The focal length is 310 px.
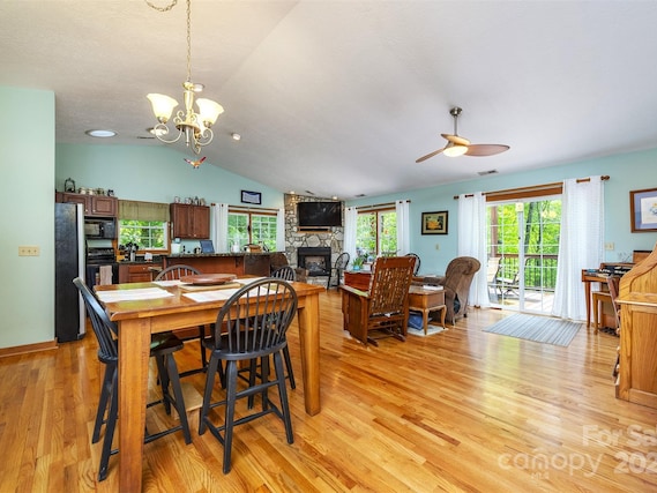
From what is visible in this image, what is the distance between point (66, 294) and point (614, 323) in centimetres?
677

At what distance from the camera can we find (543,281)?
500 cm

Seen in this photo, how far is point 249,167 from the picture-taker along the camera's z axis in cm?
652

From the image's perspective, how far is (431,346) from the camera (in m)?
3.41

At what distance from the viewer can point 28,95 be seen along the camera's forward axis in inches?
128

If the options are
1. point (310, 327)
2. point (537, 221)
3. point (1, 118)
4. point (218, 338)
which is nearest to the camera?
point (218, 338)

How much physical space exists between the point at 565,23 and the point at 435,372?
2.86 m

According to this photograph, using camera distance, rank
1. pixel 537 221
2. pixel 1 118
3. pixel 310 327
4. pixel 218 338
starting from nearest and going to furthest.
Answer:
pixel 218 338 < pixel 310 327 < pixel 1 118 < pixel 537 221

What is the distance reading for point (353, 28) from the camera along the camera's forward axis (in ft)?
8.28

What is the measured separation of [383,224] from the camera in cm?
753

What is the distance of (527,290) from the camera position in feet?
16.8

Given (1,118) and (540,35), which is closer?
(540,35)

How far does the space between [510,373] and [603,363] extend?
3.40 ft

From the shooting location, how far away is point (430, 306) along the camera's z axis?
3930 mm

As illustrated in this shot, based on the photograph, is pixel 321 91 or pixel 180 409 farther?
pixel 321 91

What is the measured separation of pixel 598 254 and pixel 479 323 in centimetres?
188

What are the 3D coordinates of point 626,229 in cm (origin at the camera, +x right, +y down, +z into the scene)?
(398, -23, 407)

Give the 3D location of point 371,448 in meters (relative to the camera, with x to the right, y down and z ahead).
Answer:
(0.24, 1.12, 1.72)

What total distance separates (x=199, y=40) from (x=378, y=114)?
2.06m

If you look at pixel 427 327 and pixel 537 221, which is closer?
pixel 427 327

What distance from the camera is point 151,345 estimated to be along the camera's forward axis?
1.75m

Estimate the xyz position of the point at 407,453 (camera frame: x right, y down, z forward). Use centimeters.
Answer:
(43, 112, 168)

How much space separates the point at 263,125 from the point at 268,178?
2.45 metres
